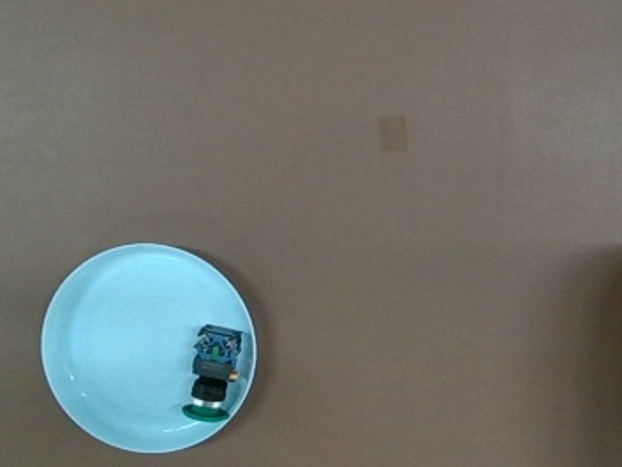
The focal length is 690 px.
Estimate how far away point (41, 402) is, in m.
0.605
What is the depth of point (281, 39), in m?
0.573
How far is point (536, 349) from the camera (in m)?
0.610
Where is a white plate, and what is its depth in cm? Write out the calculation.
Pixel: (125, 318)
Opposite edges: (41, 348), (254, 348)
Size in pixels = 254 - 41 = 213 px
Actual size ~ 18.2 cm
Depth = focal length * actual size / size in pixels = 690 * 18.2 / 213 = 59.0 cm
